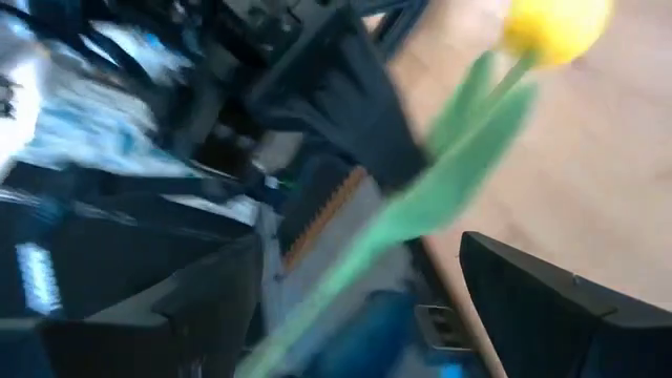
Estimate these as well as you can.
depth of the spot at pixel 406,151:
5 inches.
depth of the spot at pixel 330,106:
5 inches.
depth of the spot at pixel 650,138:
10 inches.
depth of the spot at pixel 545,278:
3 inches.
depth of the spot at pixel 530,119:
13 inches.
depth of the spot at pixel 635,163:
10 inches.
